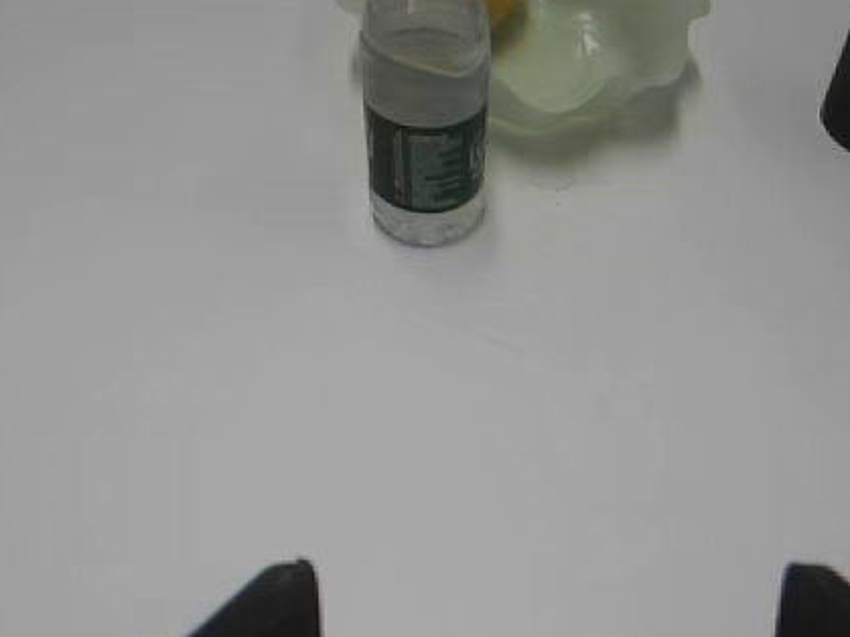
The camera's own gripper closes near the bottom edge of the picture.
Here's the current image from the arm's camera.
Operator: How much approach distance remains between the fingertips and the bottle at pixel 427,37, in metres? Number only.
Robot: 0.351
Operator: Is the bottle at pixel 427,37 leftward or rightward of the gripper?
Robot: left
